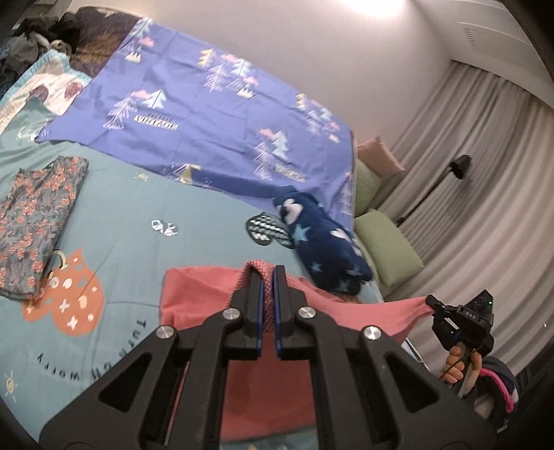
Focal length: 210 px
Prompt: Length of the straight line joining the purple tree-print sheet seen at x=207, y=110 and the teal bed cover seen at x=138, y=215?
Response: 58.9 cm

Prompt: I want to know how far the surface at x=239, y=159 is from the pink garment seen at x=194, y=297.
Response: 56.3 cm

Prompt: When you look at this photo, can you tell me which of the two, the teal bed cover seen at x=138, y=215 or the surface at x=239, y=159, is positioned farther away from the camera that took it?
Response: the surface at x=239, y=159

